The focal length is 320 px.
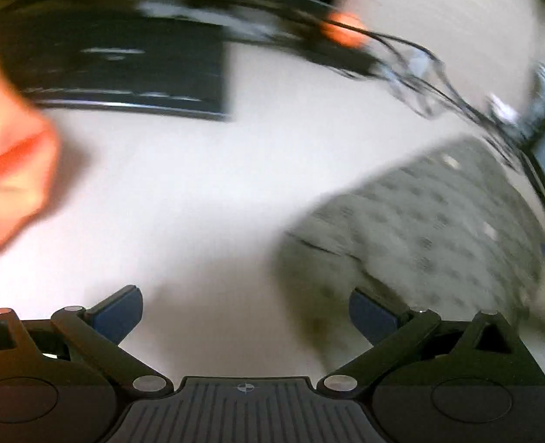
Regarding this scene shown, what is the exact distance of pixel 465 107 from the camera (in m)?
0.481

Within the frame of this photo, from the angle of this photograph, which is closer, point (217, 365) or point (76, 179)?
point (217, 365)

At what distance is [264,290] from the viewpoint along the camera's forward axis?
20.4cm

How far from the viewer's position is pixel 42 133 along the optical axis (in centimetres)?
14.6

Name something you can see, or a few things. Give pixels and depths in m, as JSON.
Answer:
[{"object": "grey garment", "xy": [439, 219], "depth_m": 0.241}]

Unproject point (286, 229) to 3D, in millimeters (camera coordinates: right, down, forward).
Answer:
(10, 6, 234)

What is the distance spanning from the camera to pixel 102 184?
0.205 m

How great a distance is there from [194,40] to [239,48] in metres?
0.105

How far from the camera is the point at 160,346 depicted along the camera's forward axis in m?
0.164

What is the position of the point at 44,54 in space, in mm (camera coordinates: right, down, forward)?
(-201, -149, 206)

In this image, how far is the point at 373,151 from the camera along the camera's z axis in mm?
326

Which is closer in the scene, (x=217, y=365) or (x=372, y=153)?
(x=217, y=365)

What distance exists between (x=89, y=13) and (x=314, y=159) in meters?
0.273

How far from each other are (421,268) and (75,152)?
0.270 m

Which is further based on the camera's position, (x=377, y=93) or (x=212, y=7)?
(x=377, y=93)

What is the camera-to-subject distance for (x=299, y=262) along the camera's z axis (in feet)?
0.696

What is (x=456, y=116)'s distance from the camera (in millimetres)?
486

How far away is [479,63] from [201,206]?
547mm
